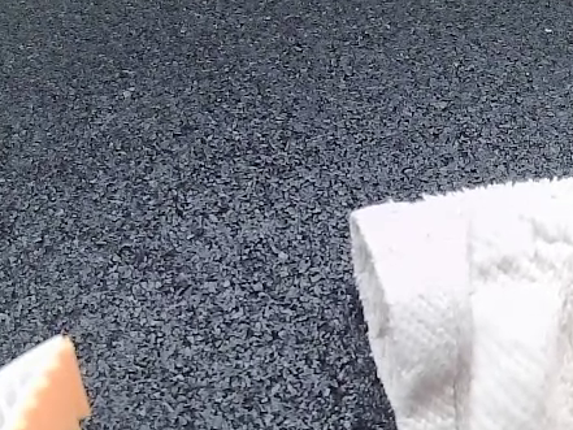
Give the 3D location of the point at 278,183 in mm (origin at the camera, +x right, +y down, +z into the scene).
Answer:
(-2, -9, 203)

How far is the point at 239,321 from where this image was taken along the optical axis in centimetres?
18.1

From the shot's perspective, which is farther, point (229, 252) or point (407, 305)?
point (229, 252)

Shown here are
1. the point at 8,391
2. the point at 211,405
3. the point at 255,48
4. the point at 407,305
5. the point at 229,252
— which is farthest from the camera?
the point at 255,48

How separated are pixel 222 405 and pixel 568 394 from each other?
82 millimetres

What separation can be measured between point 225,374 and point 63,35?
147 mm

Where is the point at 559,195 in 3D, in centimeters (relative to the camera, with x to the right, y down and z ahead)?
(6.4, -0.5, 15.9)

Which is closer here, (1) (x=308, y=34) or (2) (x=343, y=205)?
(2) (x=343, y=205)

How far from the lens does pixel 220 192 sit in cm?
20.3

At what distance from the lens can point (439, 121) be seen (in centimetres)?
21.2

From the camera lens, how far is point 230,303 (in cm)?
18.4

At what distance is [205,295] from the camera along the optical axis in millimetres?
186

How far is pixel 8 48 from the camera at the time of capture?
0.810 feet

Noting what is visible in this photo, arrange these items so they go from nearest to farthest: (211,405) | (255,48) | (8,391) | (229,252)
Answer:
1. (8,391)
2. (211,405)
3. (229,252)
4. (255,48)

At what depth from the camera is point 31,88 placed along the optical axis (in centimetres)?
23.3

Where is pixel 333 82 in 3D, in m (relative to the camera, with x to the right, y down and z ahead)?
(0.014, -0.042, 0.223)

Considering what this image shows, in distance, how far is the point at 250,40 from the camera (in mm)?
236

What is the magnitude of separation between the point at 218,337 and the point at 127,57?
110 mm

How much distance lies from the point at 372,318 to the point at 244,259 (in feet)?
0.127

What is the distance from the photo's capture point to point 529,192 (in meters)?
0.162

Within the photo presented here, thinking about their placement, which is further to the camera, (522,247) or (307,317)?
(307,317)

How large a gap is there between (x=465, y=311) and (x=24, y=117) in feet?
0.528

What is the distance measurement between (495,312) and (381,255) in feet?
0.098
